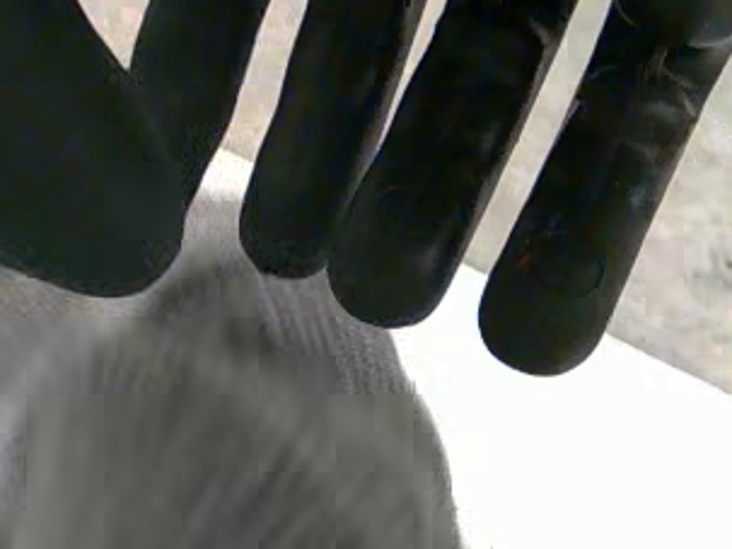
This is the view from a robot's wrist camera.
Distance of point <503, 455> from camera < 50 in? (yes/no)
yes
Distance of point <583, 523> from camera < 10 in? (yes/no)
no
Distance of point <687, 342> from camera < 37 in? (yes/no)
yes
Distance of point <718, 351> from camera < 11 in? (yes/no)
no
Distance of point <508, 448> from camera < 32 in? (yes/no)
yes
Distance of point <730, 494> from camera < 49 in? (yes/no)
yes
